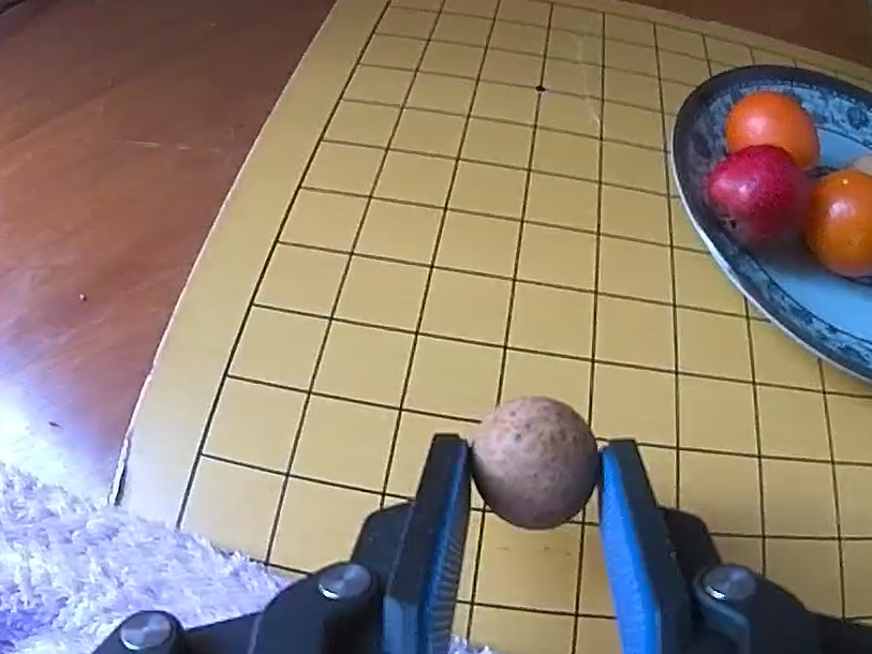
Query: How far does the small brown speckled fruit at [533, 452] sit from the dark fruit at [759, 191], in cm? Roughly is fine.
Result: 11 centimeters
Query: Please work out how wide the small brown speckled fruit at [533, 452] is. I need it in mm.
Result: 22 millimeters
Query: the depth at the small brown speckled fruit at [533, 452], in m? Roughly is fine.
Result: 0.11 meters
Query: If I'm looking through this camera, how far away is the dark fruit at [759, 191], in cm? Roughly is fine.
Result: 18 centimeters
